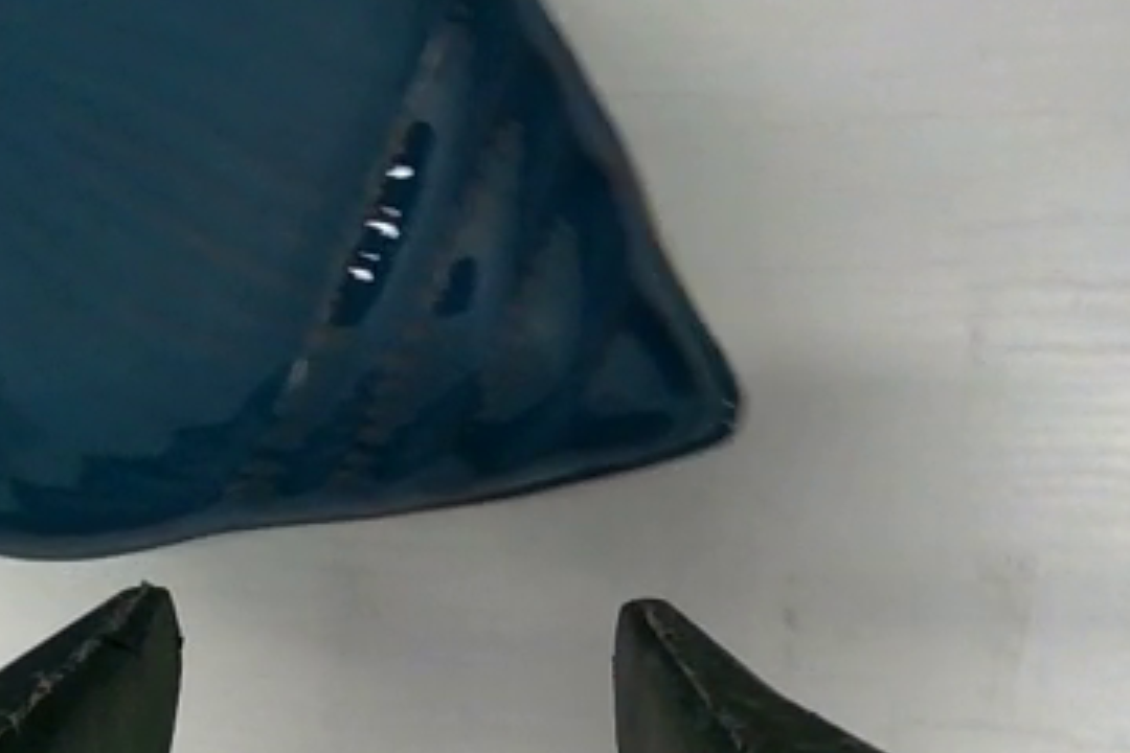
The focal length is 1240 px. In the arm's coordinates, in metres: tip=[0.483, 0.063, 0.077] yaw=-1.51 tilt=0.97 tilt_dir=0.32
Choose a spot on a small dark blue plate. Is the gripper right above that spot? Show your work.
Small dark blue plate: at (218, 208)
Going straight down, the gripper lands at: (539, 599)
Gap right in the image ≈ -0.046 m
Gap up in the image ≈ 0.065 m
Image right, in the arm's axes = (cos(yaw), sin(yaw)) = (cos(-1.51), sin(-1.51)) = (0.061, -0.998)
Image up, in the arm's axes = (-sin(yaw), cos(yaw)) = (0.998, 0.061)
Move = gap right * image right + gap up * image up = -0.046 * (0.061, -0.998) + 0.065 * (0.998, 0.061) = (0.062, 0.050) m
Goal = tip + move = (0.483, 0.063) + (0.062, 0.050) = (0.545, 0.113) m
Length of the move = sqrt(0.062^2 + 0.050^2) = 0.080 m
Lined up (within 0.02 m)? 0.080 >= 0.02, so no
